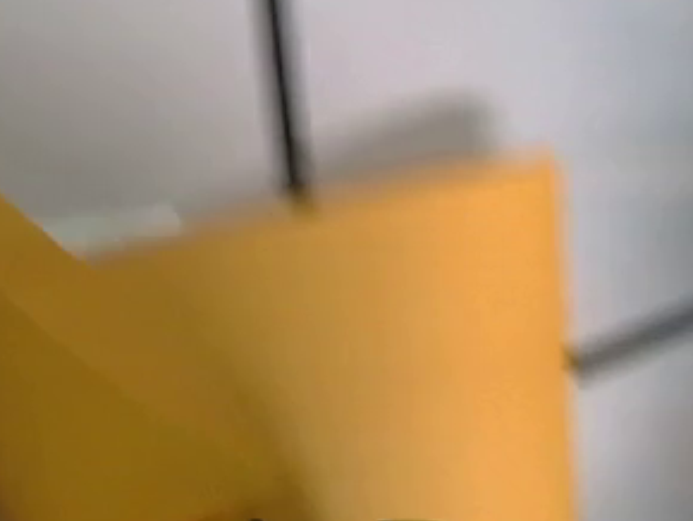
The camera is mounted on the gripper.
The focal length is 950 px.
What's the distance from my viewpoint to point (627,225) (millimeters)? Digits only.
150
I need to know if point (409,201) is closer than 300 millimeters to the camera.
Yes
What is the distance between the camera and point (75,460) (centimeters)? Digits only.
8.6
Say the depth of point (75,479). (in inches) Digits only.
3.4
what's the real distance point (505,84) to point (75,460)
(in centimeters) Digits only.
7.6
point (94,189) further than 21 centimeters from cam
No
